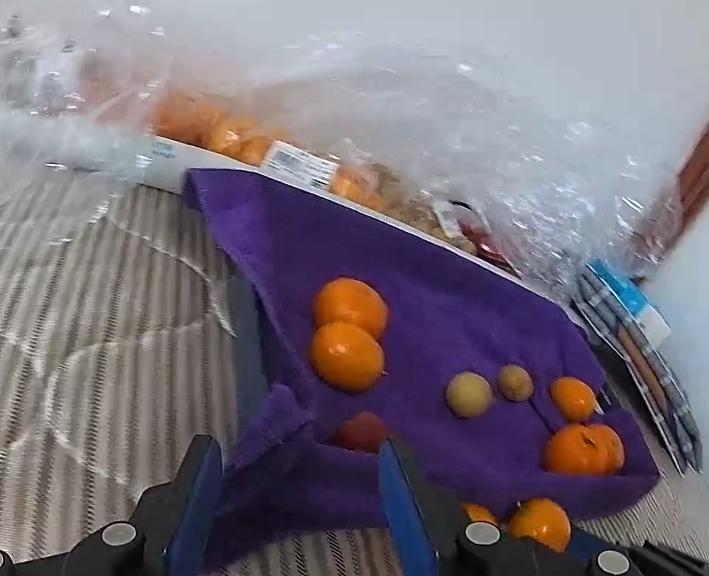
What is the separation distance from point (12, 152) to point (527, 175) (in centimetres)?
46.6

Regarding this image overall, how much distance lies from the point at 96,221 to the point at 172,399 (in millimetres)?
127

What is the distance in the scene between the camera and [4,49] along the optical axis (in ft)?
0.590

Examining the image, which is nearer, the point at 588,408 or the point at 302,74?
the point at 588,408

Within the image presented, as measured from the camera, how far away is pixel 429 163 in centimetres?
44.6

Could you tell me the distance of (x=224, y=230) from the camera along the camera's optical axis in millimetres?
228

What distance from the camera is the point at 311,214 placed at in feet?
0.992

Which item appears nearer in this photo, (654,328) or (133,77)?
(133,77)

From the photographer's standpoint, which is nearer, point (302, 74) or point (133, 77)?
point (133, 77)

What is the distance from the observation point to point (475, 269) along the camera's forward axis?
37.8 cm

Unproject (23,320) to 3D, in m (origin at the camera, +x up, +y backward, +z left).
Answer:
(-0.011, -0.156, 0.140)

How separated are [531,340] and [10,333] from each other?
0.391 metres

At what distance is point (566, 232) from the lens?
17.76 inches

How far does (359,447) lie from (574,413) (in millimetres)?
219

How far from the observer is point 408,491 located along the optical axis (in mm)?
94

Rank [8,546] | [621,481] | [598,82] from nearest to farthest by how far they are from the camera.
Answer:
[8,546] → [621,481] → [598,82]

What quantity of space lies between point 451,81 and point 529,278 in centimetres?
22.0

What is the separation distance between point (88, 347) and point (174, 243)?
0.100 m

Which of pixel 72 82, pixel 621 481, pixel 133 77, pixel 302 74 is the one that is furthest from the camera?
pixel 302 74

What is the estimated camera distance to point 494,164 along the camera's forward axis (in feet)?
1.530

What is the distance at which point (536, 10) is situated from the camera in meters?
0.424

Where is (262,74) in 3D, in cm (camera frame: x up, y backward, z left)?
(19.7, -37.8, 7.8)

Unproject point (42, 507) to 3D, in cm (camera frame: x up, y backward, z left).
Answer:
(-7.0, -10.8, 9.9)
